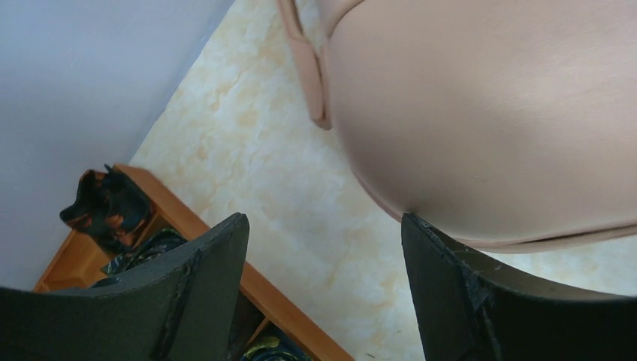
**How far is the point at 67,221 located from the tray @ 263,290? Use inches.**
9 inches.

**Judging by depth only, is the luggage @ 489,113 nearer to the viewer than the tray @ 263,290?**
Yes.

**How far back from the lens is the point at 492,48? Use inches.**
4 inches.

**Say whether the point at 67,221 sits closer to the lens than the point at 549,107 does.**
No.

**Tell me the distance from the viewpoint to the point at 110,227. Use inches.**
13 inches.

